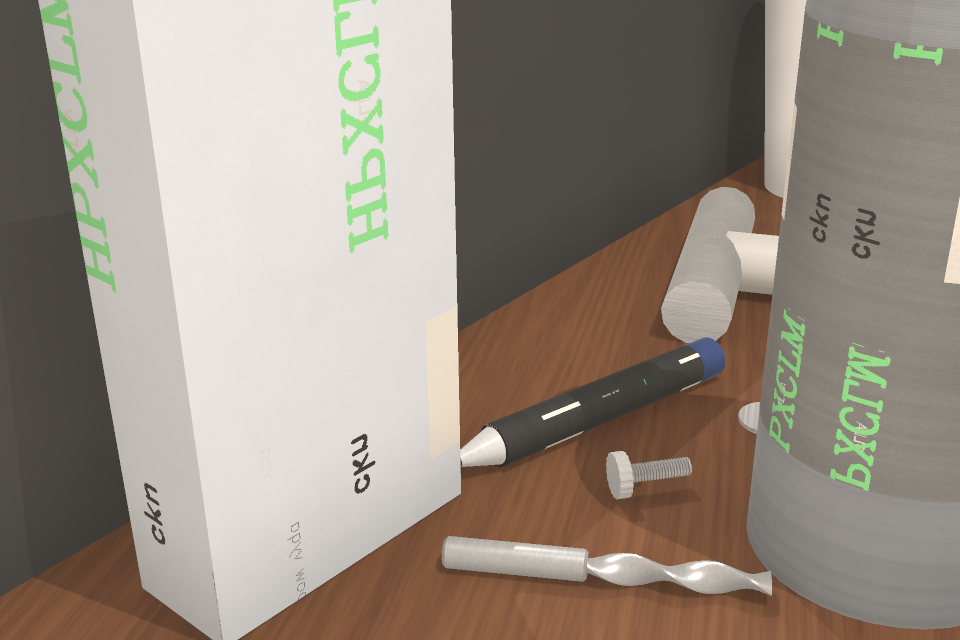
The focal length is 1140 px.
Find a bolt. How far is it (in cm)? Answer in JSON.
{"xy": [641, 472], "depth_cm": 34.8}
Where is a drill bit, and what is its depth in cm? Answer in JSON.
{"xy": [599, 567], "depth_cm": 31.1}
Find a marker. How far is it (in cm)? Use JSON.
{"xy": [593, 404], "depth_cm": 37.8}
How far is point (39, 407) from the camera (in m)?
0.306
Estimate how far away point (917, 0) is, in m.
0.235
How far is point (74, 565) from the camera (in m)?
0.324
